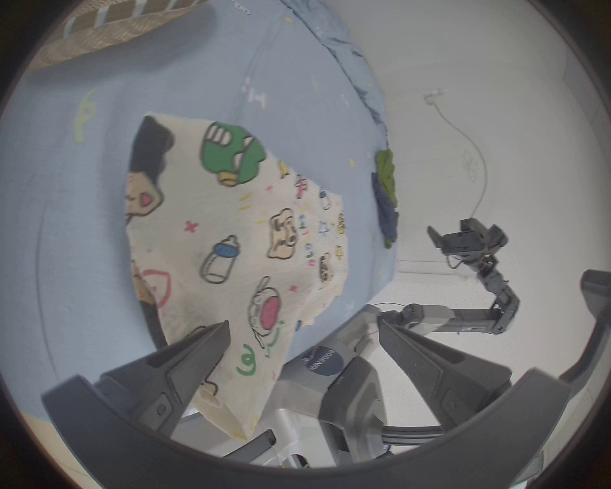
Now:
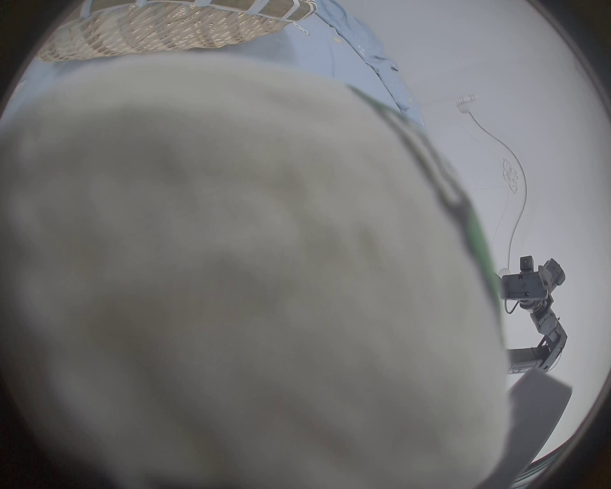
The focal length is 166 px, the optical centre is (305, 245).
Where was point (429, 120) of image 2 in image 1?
[394, 109]
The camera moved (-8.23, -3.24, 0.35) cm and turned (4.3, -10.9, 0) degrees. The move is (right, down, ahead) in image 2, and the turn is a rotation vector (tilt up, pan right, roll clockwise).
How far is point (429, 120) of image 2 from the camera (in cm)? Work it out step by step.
In image 1: (394, 109)
Lens distortion: too large to triangulate
Estimated depth ≈ 91.2 cm
